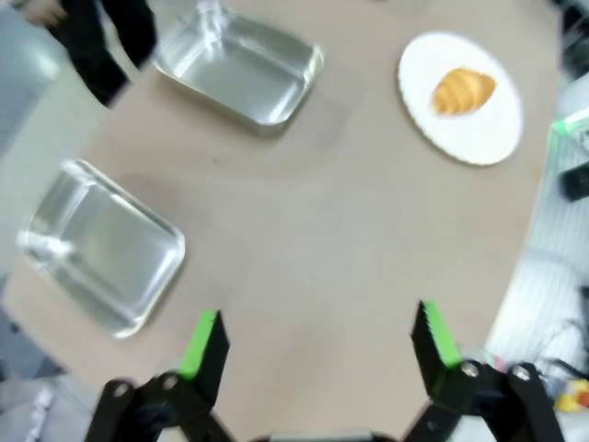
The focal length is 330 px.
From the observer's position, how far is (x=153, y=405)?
86 mm

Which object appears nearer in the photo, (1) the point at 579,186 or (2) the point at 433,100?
(2) the point at 433,100

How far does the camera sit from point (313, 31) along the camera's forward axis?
1.415ft

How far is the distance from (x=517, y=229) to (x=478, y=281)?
11.2 cm

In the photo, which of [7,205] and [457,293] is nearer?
[457,293]

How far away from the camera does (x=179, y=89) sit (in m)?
0.370

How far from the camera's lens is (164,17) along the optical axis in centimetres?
137.6

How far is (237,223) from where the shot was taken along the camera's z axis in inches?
14.69

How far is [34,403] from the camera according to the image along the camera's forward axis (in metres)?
0.999

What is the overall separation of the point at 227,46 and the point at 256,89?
81 millimetres

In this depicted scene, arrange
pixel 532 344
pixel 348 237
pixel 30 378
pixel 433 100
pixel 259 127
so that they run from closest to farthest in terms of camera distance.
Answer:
pixel 259 127
pixel 348 237
pixel 433 100
pixel 532 344
pixel 30 378

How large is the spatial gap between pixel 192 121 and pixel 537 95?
1.975 ft

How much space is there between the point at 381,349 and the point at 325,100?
318 millimetres

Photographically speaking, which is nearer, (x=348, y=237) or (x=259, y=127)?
(x=259, y=127)

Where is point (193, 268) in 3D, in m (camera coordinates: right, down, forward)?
(-0.112, 0.047, 0.359)

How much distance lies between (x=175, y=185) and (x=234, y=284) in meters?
0.133

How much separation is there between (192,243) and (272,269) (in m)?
0.095

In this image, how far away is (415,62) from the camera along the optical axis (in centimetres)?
43.1

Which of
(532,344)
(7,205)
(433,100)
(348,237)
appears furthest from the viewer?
(7,205)

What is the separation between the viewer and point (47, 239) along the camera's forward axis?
1.063ft

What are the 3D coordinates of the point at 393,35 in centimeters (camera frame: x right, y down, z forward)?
(15.5, -29.8, 44.9)

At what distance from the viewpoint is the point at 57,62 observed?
4.191 ft

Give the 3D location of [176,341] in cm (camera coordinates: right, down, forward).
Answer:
(-13.2, 12.9, 34.3)
